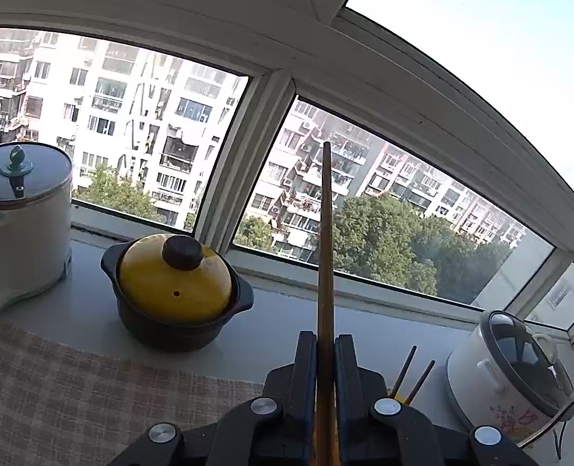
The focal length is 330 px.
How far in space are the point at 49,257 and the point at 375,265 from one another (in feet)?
1.942

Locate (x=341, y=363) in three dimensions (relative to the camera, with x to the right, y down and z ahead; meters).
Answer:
(0.017, 0.042, 0.098)

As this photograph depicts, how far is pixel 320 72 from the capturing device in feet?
1.265

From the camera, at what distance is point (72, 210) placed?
18.91 inches

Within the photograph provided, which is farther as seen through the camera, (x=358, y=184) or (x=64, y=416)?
(x=358, y=184)

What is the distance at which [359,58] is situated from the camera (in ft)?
1.231

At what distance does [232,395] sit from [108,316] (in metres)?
0.196

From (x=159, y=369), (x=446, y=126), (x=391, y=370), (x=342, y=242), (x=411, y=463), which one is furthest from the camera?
(x=342, y=242)

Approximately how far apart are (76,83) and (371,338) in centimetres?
67.7

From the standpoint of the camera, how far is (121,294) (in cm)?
32.7

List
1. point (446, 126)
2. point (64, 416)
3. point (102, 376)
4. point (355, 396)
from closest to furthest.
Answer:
point (355, 396) → point (64, 416) → point (102, 376) → point (446, 126)

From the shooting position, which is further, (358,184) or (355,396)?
(358,184)

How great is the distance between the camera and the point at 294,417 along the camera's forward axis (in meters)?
0.074

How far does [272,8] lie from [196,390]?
0.470 metres

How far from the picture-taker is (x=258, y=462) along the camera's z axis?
0.208ft

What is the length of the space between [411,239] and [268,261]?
0.294m

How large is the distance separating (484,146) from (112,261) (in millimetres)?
575

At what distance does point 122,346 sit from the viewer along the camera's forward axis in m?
0.352

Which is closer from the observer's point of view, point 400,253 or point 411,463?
point 411,463

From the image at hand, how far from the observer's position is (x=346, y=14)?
379mm

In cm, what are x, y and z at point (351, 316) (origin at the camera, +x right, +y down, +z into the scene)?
(12.2, 16.0, 60.5)

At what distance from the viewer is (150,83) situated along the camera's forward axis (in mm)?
417

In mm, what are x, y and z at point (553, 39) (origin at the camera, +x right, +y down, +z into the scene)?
(525, -423, 409)
